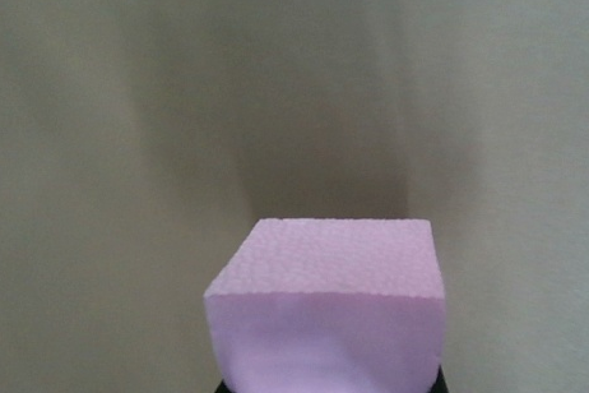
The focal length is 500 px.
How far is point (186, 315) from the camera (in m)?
0.243
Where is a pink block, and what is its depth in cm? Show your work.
Pixel: (327, 308)
Endpoints: (217, 357), (440, 357)
Apparent size = 440 - 217 = 223 px
True size: about 5.8 cm
Depth = focal length * true size / apparent size = 500 * 5.8 / 223 = 13.0 cm
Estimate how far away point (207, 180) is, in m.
0.226
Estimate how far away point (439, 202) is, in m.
0.206
